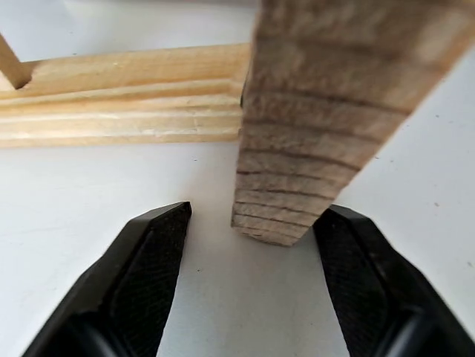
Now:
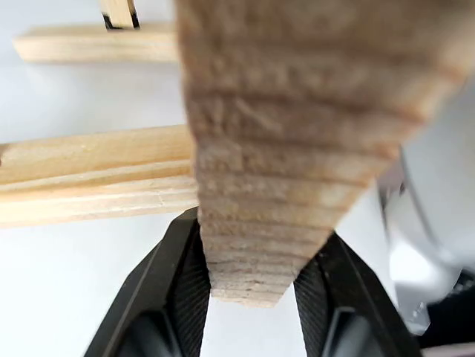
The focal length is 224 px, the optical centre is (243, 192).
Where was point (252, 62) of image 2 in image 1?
moved
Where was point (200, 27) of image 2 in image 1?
moved
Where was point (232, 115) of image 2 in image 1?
moved
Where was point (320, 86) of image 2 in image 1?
moved
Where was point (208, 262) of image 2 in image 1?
moved
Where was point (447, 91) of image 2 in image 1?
moved
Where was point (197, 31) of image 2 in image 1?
moved
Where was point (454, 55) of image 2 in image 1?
moved
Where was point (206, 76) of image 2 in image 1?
moved
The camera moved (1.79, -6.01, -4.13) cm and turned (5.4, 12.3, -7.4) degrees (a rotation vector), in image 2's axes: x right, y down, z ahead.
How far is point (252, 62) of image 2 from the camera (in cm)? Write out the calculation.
Match in image 1: it moved, so can't triangulate
Depth by eye ~ 3.5 cm
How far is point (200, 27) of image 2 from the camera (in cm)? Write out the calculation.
Match in image 1: it moved, so can't triangulate
Depth by eye ~ 3.2 cm
